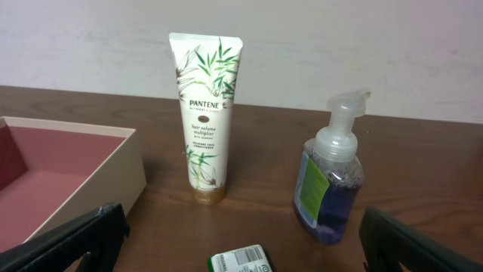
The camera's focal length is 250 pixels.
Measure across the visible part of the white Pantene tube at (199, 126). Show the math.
Real size ≈ 19.2 cm
Opposite edges: (195, 193), (206, 36)
Apparent size = √((206 − 195)² + (193 − 36)²) = 157 px
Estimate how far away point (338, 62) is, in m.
0.55
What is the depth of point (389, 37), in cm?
51.5
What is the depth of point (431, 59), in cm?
53.0
